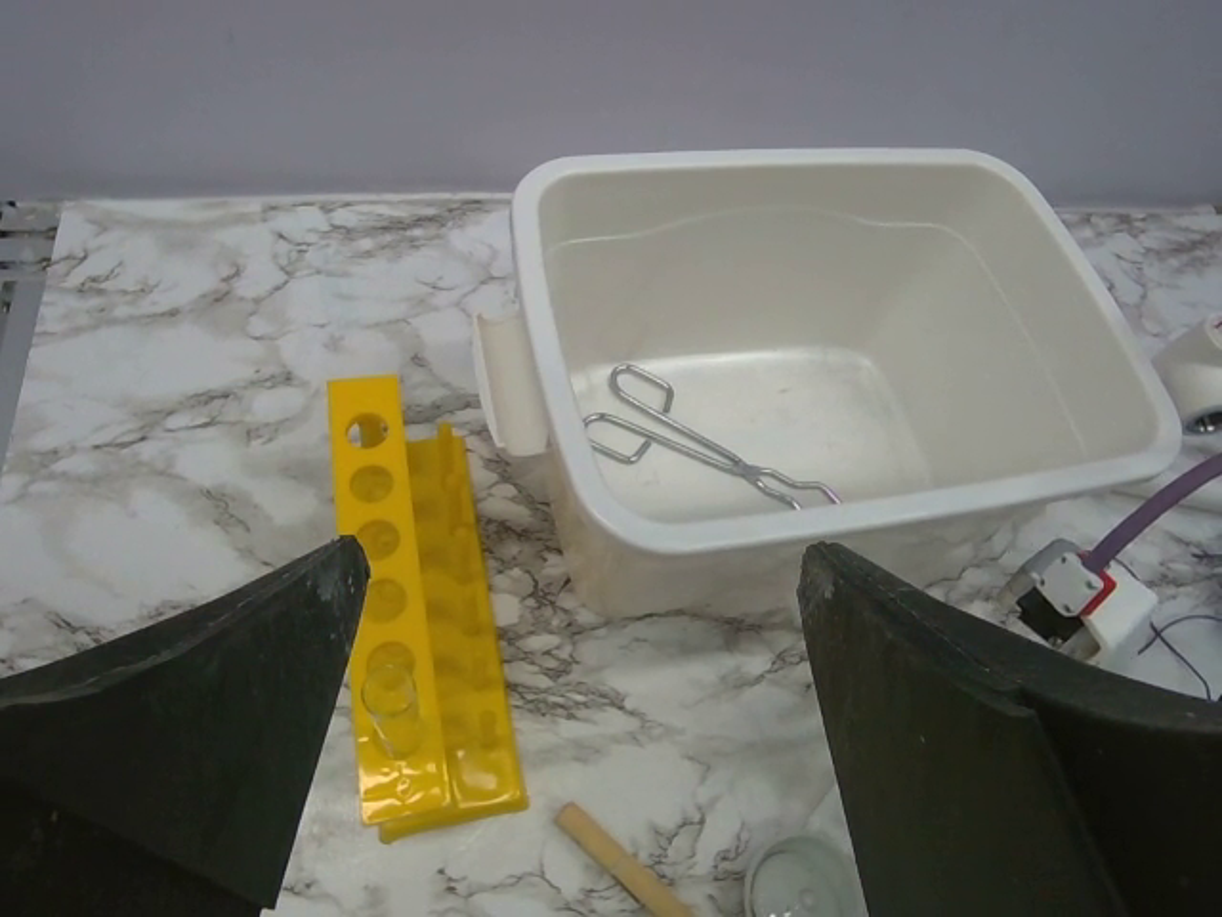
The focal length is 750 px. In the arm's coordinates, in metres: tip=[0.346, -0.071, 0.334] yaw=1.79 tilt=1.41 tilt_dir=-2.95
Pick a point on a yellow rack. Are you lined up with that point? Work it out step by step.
Yellow rack: pixel (411, 612)
Spot straight below the gripper: (505, 780)
Offset right in the image ≈ -0.054 m
Offset up in the image ≈ 0.064 m
Image right, in the arm's axes = (cos(yaw), sin(yaw)) = (cos(1.79), sin(1.79)) = (-0.217, 0.976)
Image up, in the arm's axes = (-sin(yaw), cos(yaw)) = (-0.976, -0.217)
Move = offset right × image right + offset up × image up = -0.054 × (-0.217, 0.976) + 0.064 × (-0.976, -0.217) = (-0.051, -0.067) m
Goal = tip + move = (0.346, -0.071) + (-0.051, -0.067) = (0.295, -0.138) m
Distance to move = √((-0.051)² + (-0.067)²) = 0.084 m
Lined up (within 0.02 m)? 0.084 ≥ 0.02, so no
